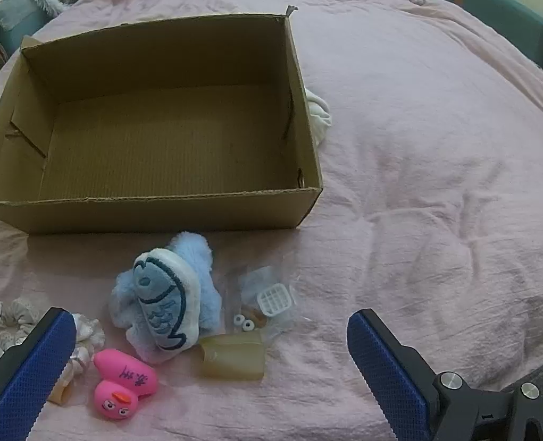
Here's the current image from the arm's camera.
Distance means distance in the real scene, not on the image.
Input: What is the direct line distance between point (307,225) and point (356,75)? Tell me briefly.
Output: About 33.4 cm.
Input: Which sits in front relative to the camera, point (143,79) or point (333,375)? Tell me briefly.
Output: Point (333,375).
Input: I'm wondering how far point (333,375) is from point (319,209). Tell me briefly.
Output: Straight line: 16.4 cm.
Input: Range to point (319,209)? Tell me briefly.
Output: I'd estimate 31.7 cm.
Input: I need the actual distance from point (143,79) to point (346,201), not the on-screen one. Tell me briefly.
Output: Around 25.8 cm.
Input: Point (356,75) or point (307,225), farther from camera? Tell me briefly.
Output: The more distant is point (356,75).
Input: What's the depth to point (346,201)? Tell me briefly.
Output: Roughly 32.8 cm from the viewpoint.
